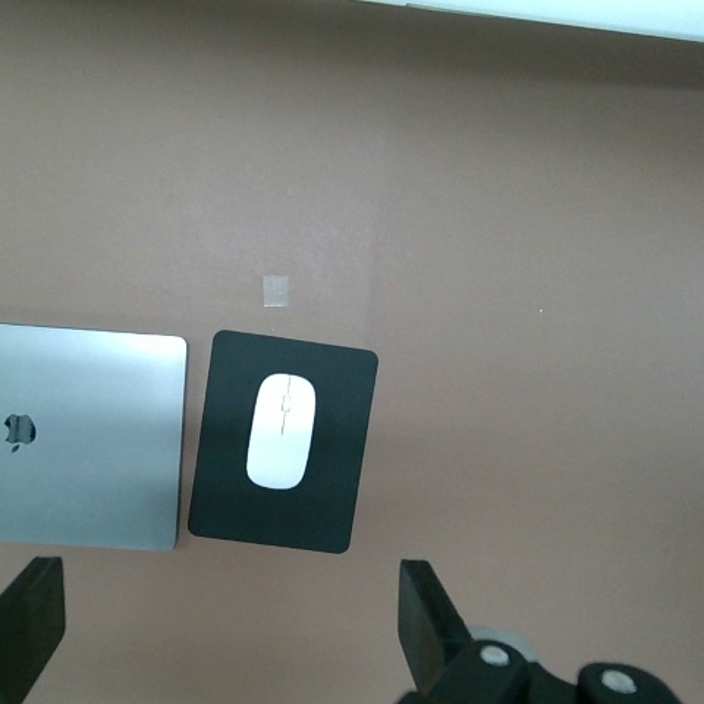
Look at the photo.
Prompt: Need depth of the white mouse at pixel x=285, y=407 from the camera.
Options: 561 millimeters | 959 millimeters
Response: 561 millimeters

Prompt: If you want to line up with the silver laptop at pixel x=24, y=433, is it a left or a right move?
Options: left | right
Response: left

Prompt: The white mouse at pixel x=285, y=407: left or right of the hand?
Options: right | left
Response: right

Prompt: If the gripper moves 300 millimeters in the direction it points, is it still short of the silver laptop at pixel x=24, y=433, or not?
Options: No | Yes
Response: Yes

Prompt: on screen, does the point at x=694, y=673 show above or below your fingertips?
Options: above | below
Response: below

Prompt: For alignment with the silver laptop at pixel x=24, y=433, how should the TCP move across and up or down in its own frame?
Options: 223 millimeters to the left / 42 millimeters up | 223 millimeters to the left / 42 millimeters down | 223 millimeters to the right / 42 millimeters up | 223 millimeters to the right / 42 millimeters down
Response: 223 millimeters to the left / 42 millimeters down

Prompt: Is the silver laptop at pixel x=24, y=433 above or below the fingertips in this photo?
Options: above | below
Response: above

